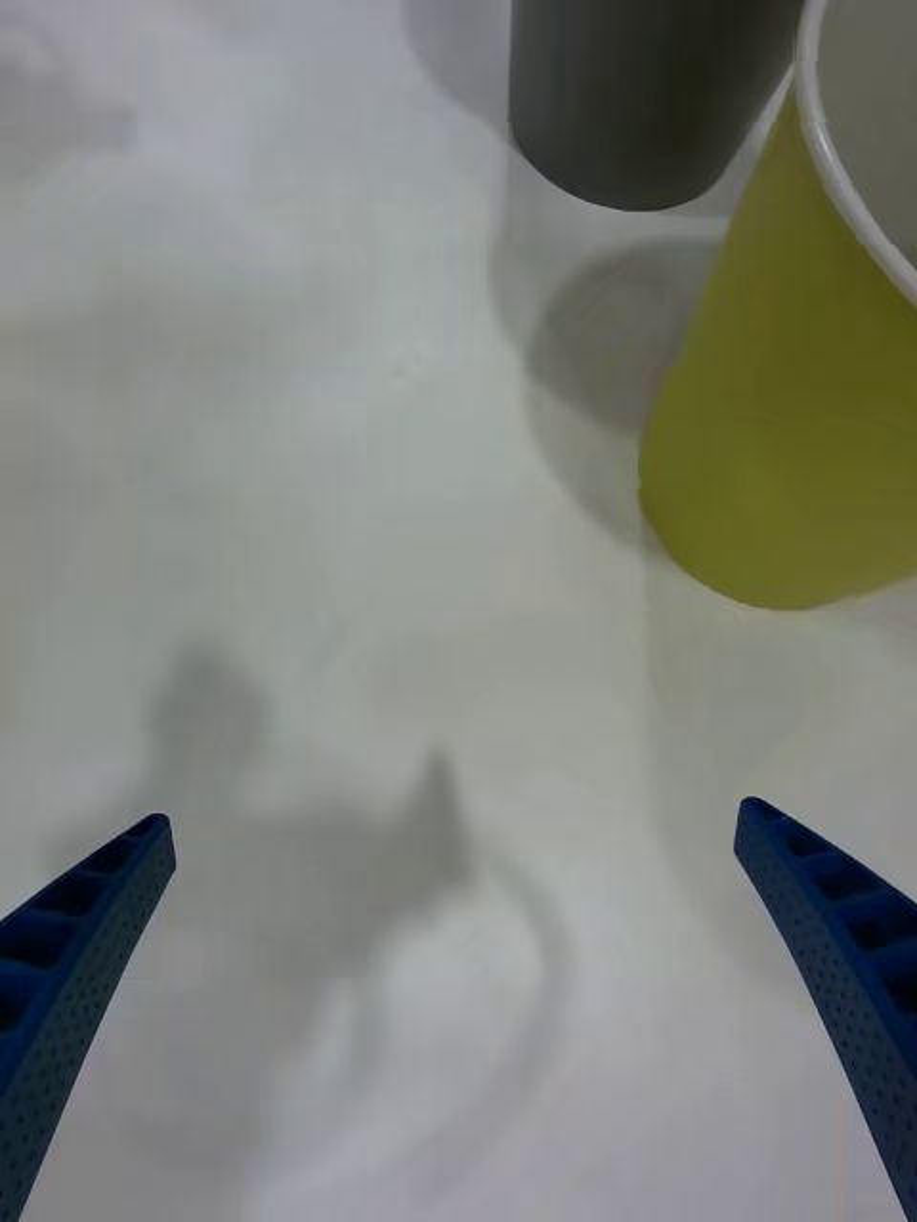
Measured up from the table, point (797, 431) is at 14.7 cm.
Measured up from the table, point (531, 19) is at 7.4 cm.
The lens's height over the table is 36.5 cm.
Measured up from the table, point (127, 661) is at 0.0 cm.
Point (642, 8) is 11.9 cm above the table.
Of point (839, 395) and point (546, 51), point (546, 51) is lower.
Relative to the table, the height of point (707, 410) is 10.1 cm.
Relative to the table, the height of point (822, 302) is 19.6 cm.
